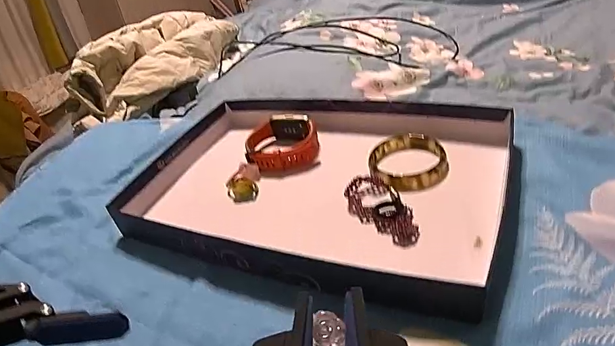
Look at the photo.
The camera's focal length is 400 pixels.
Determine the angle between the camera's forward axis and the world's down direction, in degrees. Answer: about 56 deg
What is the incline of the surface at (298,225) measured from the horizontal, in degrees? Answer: about 1 deg
